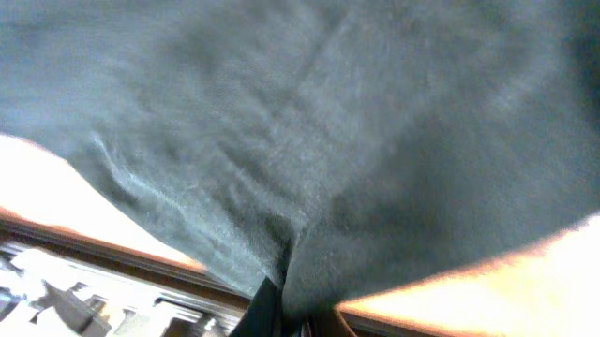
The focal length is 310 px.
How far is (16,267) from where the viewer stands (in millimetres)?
220

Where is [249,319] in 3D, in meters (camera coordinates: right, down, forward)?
(-0.009, 0.030, 0.061)

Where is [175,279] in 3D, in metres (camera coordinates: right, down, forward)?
(-0.078, 0.072, 0.195)

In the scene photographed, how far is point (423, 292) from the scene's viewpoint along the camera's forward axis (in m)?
0.141

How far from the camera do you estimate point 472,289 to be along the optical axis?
13.0cm

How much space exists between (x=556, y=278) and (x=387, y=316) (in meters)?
0.081

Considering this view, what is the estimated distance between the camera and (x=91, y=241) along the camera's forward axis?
0.211 metres

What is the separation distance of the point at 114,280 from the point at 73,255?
37 millimetres

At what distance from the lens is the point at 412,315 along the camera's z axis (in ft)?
0.514

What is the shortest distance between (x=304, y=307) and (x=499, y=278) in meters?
0.098

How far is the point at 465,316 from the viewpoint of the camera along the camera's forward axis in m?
0.144

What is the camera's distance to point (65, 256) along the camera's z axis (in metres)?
0.208

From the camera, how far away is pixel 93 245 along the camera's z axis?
20.9cm

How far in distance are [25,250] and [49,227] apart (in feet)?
0.070
